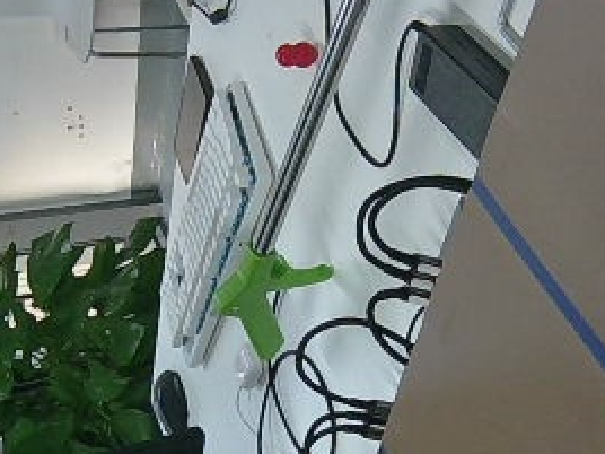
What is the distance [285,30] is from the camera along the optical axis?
39.12 inches

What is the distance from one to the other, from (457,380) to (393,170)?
240 millimetres

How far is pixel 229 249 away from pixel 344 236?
10.72 inches

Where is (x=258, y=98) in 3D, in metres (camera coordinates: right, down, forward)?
(-0.045, -0.129, 1.081)

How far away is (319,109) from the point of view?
30.98 inches

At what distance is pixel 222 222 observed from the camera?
1145 millimetres

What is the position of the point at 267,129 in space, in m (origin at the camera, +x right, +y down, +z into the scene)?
(-0.035, -0.096, 1.065)

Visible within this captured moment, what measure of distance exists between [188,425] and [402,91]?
835 millimetres

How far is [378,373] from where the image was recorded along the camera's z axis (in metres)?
0.902

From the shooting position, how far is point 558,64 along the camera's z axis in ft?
1.678

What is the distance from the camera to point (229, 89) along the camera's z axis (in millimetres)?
1124

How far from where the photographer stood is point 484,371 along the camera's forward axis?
60.4 cm

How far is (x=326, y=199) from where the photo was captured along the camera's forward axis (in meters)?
0.956

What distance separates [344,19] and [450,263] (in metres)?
0.210

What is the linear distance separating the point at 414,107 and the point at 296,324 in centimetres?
32.9

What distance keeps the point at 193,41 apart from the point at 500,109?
74.8cm

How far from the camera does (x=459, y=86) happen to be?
683mm

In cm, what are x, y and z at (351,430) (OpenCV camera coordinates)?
(4.1, 17.2, 87.9)
